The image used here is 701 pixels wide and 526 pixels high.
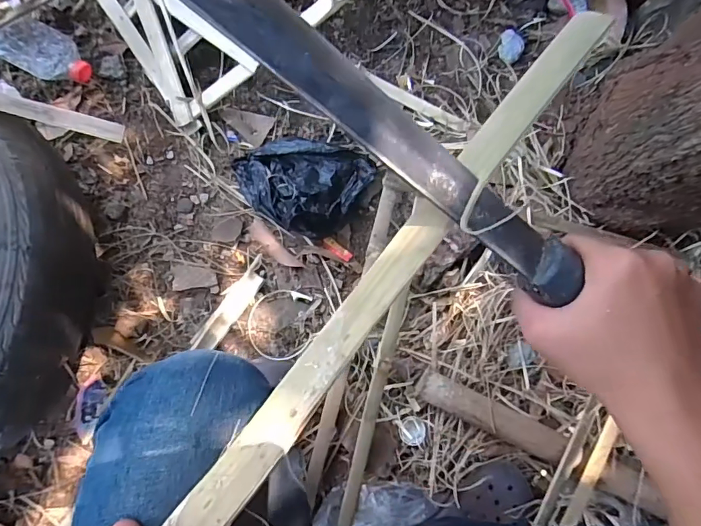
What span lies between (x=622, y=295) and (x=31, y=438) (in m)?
0.77

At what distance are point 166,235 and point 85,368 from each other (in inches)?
9.20

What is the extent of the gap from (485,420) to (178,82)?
717 mm

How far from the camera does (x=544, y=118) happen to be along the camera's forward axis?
779 mm

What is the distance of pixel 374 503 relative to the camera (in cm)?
65.1

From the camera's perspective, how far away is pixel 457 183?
0.26 m

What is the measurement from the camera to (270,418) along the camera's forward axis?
24.8cm

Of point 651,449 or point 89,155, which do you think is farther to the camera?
point 89,155

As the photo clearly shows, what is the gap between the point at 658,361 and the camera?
25.0 cm

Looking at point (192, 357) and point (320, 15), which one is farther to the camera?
point (320, 15)

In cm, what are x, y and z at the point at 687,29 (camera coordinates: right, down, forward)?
(42.1, -29.4, 58.5)

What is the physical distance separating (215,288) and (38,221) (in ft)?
0.86

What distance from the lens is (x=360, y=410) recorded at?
682mm

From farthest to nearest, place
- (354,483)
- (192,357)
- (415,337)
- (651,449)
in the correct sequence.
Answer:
(415,337), (354,483), (192,357), (651,449)

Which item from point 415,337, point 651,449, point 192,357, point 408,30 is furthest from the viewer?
point 408,30

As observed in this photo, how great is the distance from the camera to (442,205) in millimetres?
256

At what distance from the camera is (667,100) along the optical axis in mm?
538

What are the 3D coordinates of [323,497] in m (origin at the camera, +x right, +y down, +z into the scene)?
(-0.040, 0.342, 0.678)

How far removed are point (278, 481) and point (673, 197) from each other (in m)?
0.60

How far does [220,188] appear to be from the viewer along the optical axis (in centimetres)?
75.2

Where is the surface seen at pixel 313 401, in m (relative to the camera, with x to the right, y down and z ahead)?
(-0.020, 0.074, 0.246)

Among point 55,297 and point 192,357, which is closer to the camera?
point 192,357

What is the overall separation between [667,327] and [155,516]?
0.949ft
